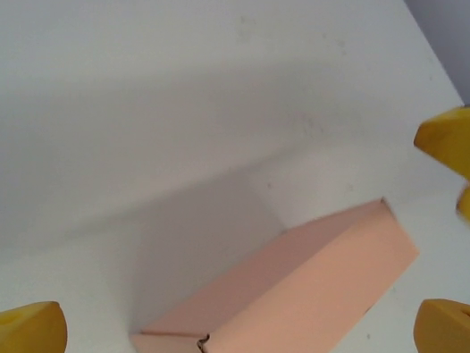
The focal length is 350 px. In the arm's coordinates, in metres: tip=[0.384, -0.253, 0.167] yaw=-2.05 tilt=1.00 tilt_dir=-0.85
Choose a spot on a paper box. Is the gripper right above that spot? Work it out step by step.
Paper box: pixel (250, 334)
Where the gripper would land: (115, 339)
Offset right in the picture ≈ 0.035 m
Offset up in the picture ≈ -0.001 m
Picture right, in the arm's axes = (cos(yaw), sin(yaw)) = (cos(-2.05), sin(-2.05)) = (-0.461, -0.887)
Picture up, in the arm's axes = (-sin(yaw), cos(yaw)) = (0.887, -0.461)
Move = offset right × picture right + offset up × picture up = 0.035 × (-0.461, -0.887) + (-0.001) × (0.887, -0.461) = (-0.017, -0.031) m
New position = tip + move = (0.384, -0.253) + (-0.017, -0.031) = (0.367, -0.284) m
Distance to move = √((-0.017)² + (-0.031)²) = 0.035 m
Lined up (within 0.02 m)? 0.035 ≥ 0.02, so no
